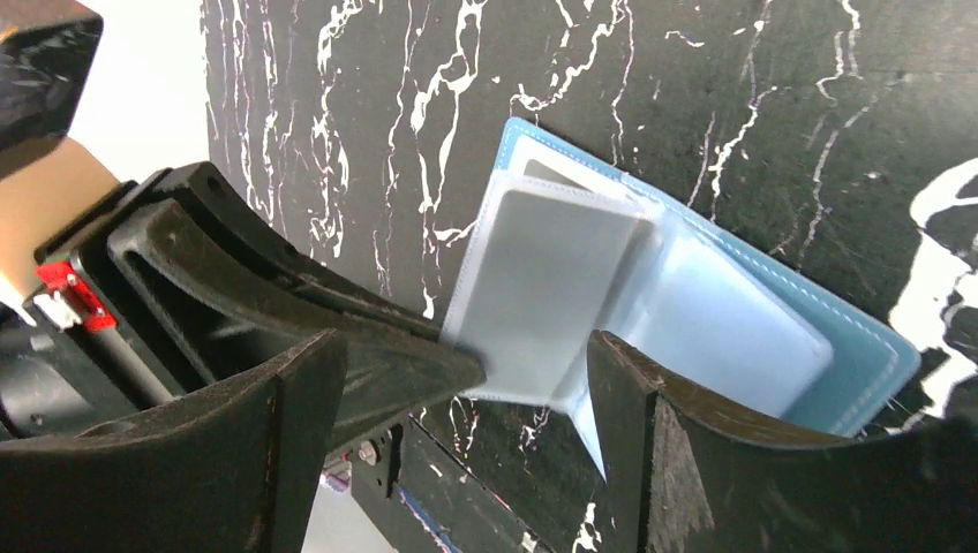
Straight-line distance, gripper fingertips to the card holder seen at x=761, y=334?
=> ~86 millimeters
How much left-right adjustment before the fingers are lined up with the credit card seen at x=542, y=271?
=> 27 millimeters to the right
how far ahead along the gripper direction is the credit card seen at x=542, y=271
=> ~34 millimeters
